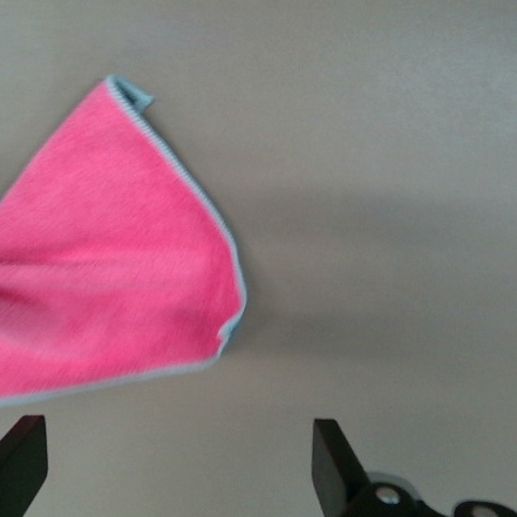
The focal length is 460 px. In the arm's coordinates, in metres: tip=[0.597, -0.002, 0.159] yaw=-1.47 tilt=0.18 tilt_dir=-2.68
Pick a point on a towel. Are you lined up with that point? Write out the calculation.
Towel: at (97, 277)
Spot straight below the gripper: (181, 285)
Offset right in the picture ≈ -0.055 m
Offset up in the picture ≈ 0.009 m
Picture right, in the arm's axes = (cos(yaw), sin(yaw)) = (cos(-1.47), sin(-1.47)) = (0.101, -0.995)
Picture up, in the arm's axes = (-sin(yaw), cos(yaw)) = (0.995, 0.101)
Move = offset right · picture right + offset up · picture up = -0.055 · (0.101, -0.995) + 0.009 · (0.995, 0.101) = (0.003, 0.056) m
Target = tip + move = (0.597, -0.002) + (0.003, 0.056) = (0.600, 0.054) m
Distance to move = √(0.003² + 0.056²) = 0.056 m
Lined up (within 0.02 m)? 0.056 ≥ 0.02, so no
